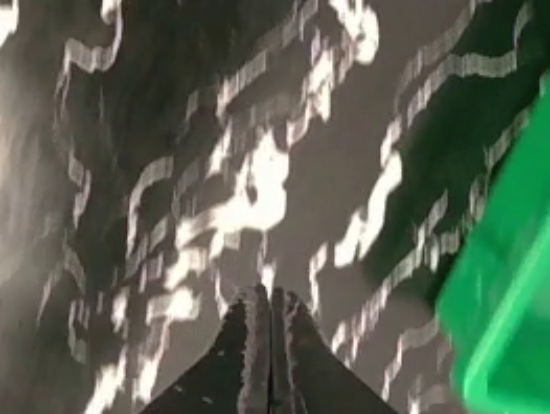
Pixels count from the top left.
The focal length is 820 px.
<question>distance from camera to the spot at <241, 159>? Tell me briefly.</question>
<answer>The spot at <241, 159> appears at a camera distance of 34.3 centimeters.</answer>
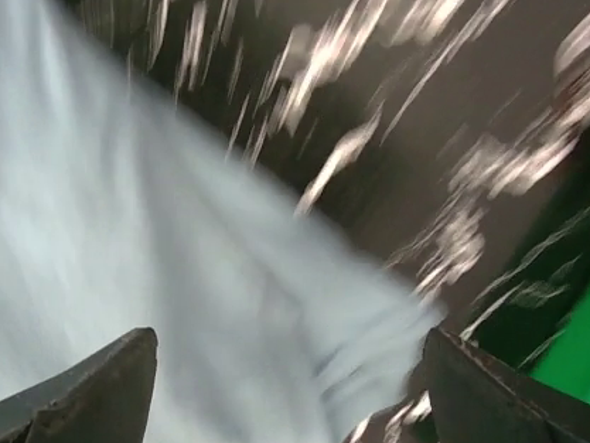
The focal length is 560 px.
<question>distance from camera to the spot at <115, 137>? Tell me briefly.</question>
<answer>The spot at <115, 137> appears at a camera distance of 26.1 centimeters.</answer>
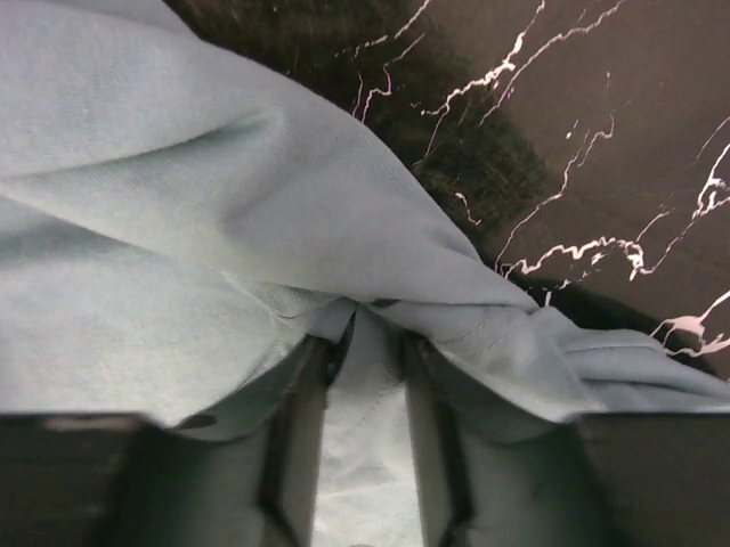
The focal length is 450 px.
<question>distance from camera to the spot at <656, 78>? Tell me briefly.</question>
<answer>The spot at <656, 78> appears at a camera distance of 13.2 centimeters.</answer>
